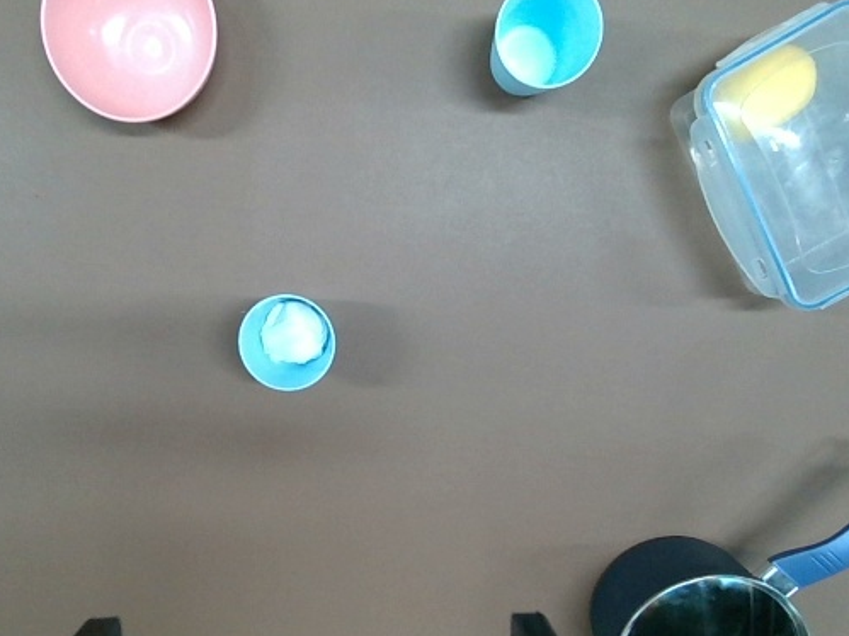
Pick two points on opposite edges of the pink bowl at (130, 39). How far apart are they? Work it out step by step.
True size ≈ 13.3 cm
Opposite edges: (45, 47), (215, 47)
Apparent size = 215 − 45 = 170 px
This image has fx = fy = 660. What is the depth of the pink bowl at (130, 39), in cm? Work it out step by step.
Depth = focal length × true size / apparent size = 660 × 13.3 / 170 = 51.6 cm
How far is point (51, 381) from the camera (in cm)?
61.4
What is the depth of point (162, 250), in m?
0.585
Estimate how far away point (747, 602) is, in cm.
60.0
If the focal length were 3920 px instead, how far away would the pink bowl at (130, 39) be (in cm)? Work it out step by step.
Depth = focal length × true size / apparent size = 3920 × 13.3 / 170 = 306.7 cm
